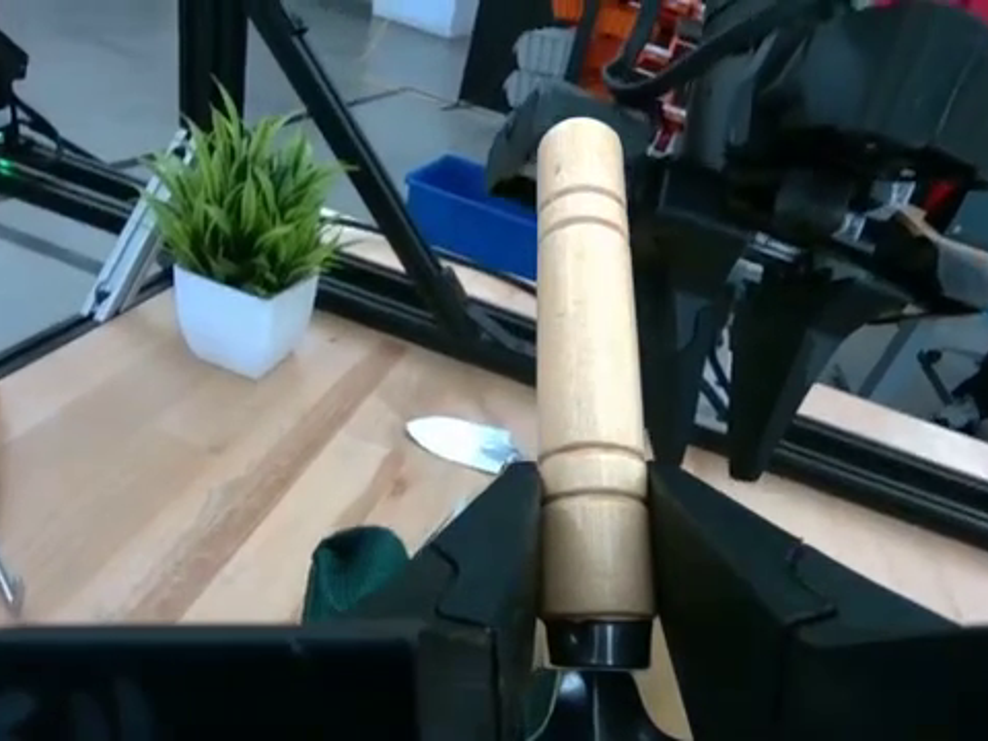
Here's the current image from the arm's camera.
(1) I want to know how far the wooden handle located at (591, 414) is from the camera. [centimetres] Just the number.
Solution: 10.3
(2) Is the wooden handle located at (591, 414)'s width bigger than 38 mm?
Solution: No
